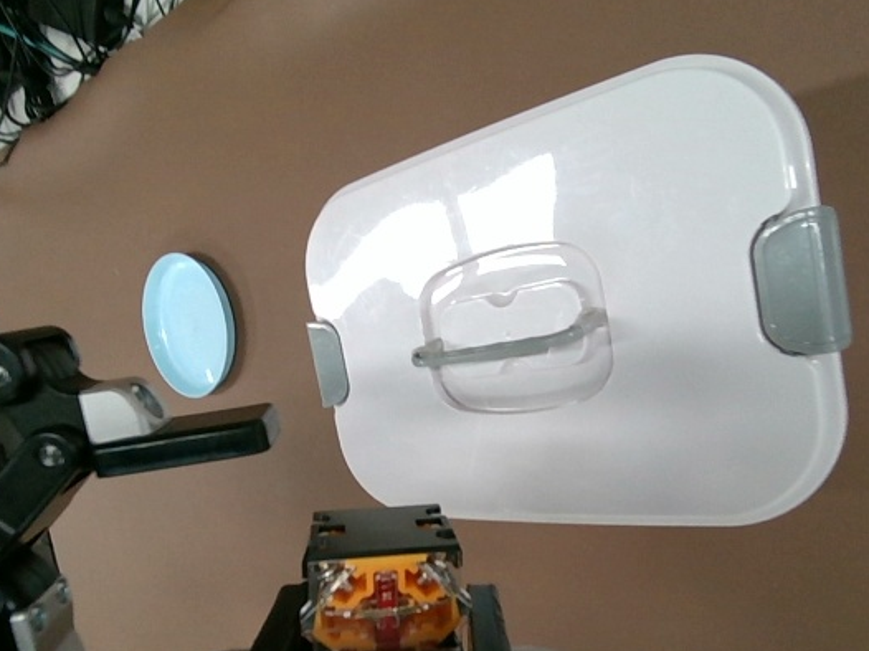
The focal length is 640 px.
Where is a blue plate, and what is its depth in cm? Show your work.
Location: (189, 324)
Endpoints: (188, 256), (188, 397)
Size in the image = 397 - 256 = 141 px
True size: about 18.5 cm
Distance = focal length * true size / size in the image = 640 * 18.5 / 141 = 84.0 cm
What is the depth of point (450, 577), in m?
0.139
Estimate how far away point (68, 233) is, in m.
0.984
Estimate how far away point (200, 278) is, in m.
0.790
